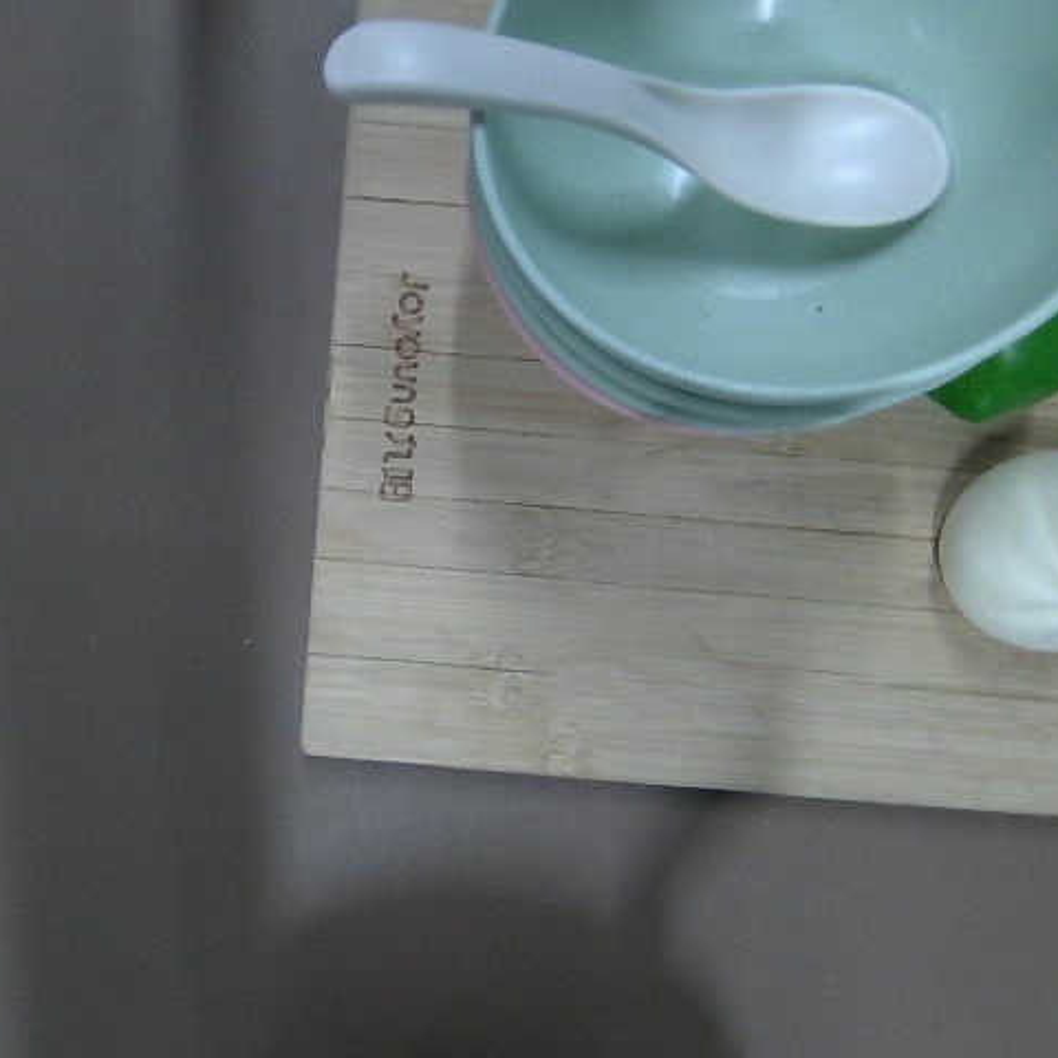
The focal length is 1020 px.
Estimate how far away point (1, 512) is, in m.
0.341
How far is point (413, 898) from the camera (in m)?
0.346
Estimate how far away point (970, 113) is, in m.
0.241
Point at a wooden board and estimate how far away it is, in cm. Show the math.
Position in the image: (585, 594)
Edges: (327, 429), (966, 481)
Span in pixels = √((966 - 327)² + (481 - 429)²) = 641 px
Physical span ≈ 20.1 cm
Distance from the camera = focal length · physical span / span in pixels = 1020 · 20.1 / 641 = 32.0 cm
